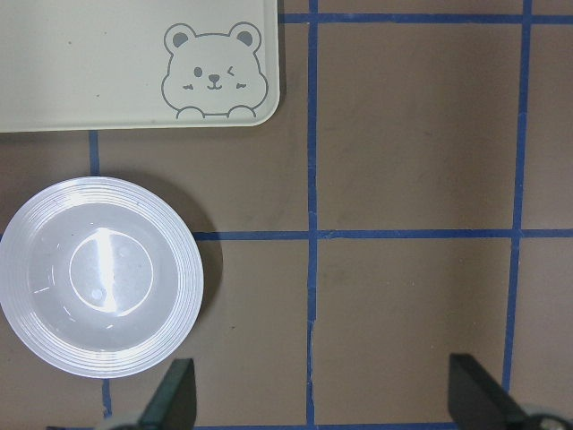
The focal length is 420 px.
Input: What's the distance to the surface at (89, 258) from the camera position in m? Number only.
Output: 0.470
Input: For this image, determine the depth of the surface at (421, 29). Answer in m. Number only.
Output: 0.452
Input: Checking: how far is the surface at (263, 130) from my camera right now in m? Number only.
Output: 0.463
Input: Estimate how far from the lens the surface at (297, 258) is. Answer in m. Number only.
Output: 0.483
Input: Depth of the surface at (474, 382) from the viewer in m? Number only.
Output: 0.126
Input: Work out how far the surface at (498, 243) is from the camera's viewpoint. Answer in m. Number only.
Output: 0.485
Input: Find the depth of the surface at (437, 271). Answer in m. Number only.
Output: 0.488
